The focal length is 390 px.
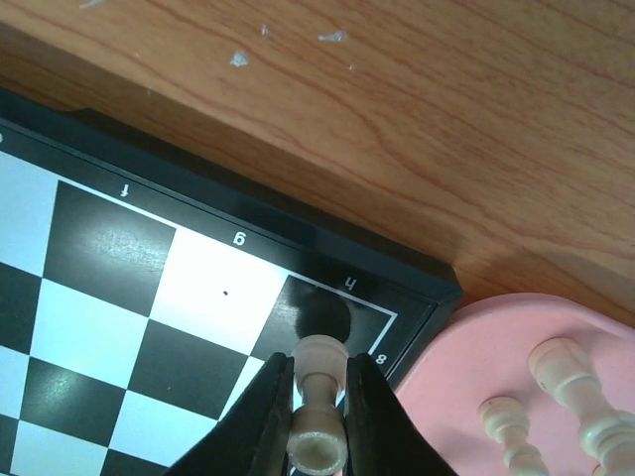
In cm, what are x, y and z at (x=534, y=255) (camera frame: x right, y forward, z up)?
(6.6, 11.7, -0.5)

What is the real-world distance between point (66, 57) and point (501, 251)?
0.436ft

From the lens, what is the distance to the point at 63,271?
0.354 feet

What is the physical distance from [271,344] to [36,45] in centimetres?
10.2

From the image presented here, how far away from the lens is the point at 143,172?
0.095 m

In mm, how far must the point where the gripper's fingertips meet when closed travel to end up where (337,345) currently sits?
9

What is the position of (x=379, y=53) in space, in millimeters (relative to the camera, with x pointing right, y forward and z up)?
(15, 97, 46)

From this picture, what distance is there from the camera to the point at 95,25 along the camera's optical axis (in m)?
0.097

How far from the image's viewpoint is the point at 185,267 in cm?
10.6

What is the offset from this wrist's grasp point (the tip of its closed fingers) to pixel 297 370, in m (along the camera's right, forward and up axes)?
(-0.006, 0.001, 0.001)

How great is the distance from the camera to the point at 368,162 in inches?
4.26

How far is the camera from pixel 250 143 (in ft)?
0.353

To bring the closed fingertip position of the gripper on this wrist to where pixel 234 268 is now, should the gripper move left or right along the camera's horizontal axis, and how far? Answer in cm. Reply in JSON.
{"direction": "left", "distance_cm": 2.4}

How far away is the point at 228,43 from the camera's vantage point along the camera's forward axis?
0.098 meters

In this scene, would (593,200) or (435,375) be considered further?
(435,375)

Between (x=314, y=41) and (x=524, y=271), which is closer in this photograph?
(x=314, y=41)

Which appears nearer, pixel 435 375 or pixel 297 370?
pixel 297 370

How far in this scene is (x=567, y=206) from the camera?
4.36 inches

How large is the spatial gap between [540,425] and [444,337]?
6.7cm

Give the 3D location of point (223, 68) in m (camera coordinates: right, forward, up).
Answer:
(-0.024, 0.100, 0.044)

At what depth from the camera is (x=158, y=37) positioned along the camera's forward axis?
0.320ft

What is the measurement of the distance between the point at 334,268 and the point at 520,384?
0.085m

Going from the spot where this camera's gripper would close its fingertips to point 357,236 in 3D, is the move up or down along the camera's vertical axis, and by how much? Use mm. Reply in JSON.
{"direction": "up", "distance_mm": 34}

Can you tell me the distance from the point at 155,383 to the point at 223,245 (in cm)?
5.7

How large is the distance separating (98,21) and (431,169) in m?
0.094
